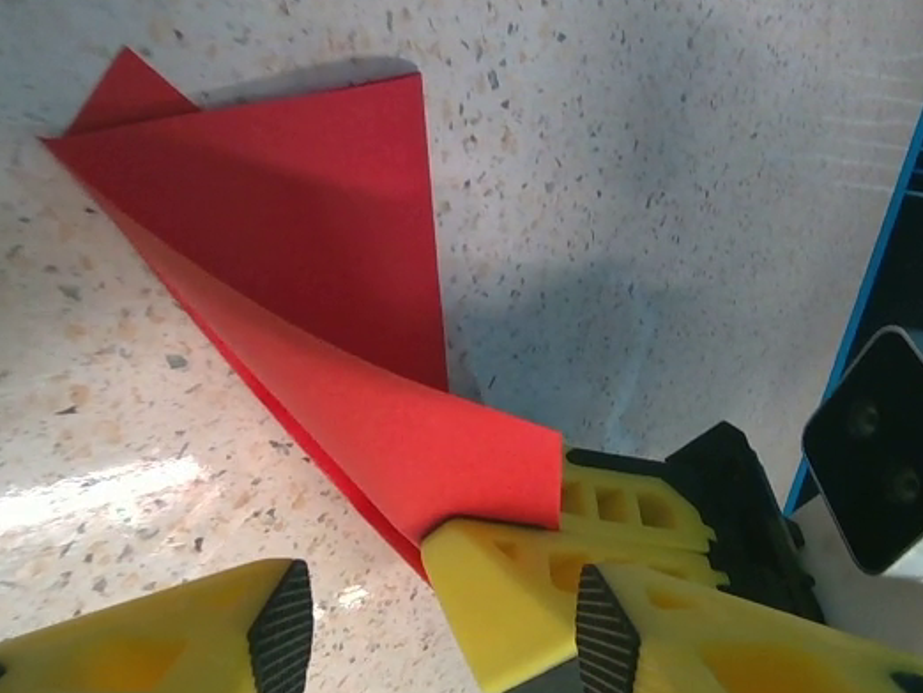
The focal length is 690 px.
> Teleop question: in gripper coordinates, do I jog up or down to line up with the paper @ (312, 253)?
Up.
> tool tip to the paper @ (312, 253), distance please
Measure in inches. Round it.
3 inches.
